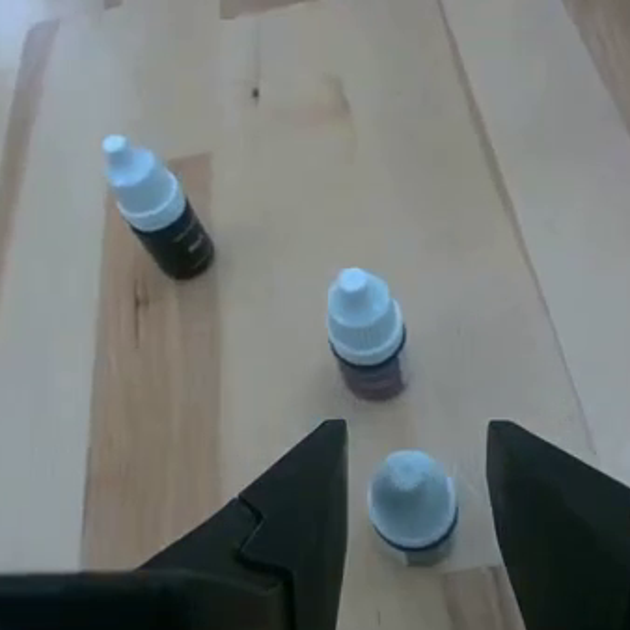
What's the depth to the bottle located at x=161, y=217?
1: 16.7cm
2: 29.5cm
1
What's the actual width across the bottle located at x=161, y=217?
1.7cm.
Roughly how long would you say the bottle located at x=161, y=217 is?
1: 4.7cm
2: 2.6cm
1
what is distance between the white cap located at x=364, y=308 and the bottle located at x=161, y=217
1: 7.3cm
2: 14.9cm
1
